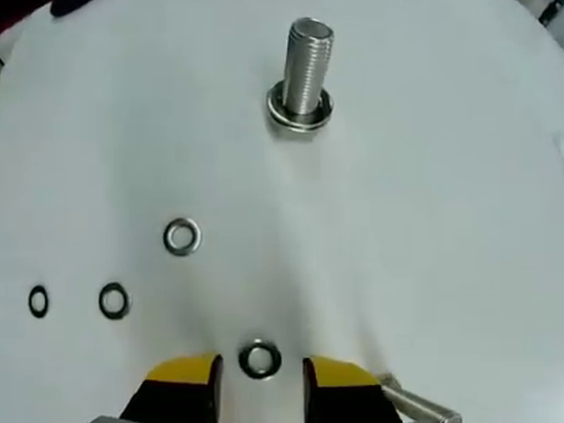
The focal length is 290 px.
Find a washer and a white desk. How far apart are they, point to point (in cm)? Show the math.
Washer: at (259, 361), depth ≈ 12.4 cm
White desk: at (456, 174), depth ≈ 14.9 cm
Difference in the image plane ≈ 16.1 cm
Depth difference = 14.9 − 12.4 = 2.5 cm
Straight-line distance = √(difference in the image plane² + depth difference²) = √(16.1² + 2.5²) = 16.3 cm
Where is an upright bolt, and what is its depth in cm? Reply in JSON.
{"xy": [303, 65], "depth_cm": 10.8}
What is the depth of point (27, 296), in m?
0.132
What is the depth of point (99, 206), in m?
0.146
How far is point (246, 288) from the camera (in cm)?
13.3
